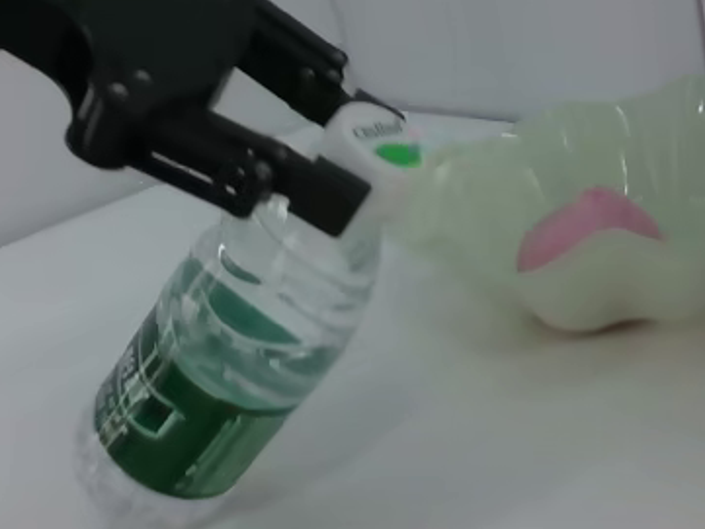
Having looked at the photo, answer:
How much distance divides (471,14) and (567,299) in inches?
16.04

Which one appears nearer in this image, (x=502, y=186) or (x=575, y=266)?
(x=575, y=266)

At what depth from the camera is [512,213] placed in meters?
0.586

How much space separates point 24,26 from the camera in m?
0.313

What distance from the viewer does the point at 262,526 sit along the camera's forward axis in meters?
0.423

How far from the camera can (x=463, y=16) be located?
32.82 inches

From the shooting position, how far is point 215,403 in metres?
0.381

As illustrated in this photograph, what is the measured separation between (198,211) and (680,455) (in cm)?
50.7

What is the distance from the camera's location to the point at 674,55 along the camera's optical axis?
26.67 inches

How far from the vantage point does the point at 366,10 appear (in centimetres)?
93.8

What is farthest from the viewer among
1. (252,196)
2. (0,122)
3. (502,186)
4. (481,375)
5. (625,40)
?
(0,122)

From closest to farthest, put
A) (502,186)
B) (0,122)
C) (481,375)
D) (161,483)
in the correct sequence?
(161,483) → (481,375) → (502,186) → (0,122)

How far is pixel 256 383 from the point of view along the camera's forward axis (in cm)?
37.8

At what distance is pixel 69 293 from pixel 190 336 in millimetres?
384

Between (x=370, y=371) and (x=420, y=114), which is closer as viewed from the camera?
(x=370, y=371)

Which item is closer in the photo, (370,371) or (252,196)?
(252,196)

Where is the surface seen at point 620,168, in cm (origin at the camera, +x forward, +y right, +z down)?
(59.5, 13.6, -4.9)

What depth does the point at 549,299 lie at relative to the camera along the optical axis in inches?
18.35

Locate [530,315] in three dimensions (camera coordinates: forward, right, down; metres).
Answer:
(0.525, 0.080, 0.023)

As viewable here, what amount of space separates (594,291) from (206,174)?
197 mm

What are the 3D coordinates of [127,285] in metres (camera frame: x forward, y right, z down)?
(0.722, -0.135, 0.013)

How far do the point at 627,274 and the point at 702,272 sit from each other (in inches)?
1.15

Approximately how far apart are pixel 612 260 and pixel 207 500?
0.175 meters
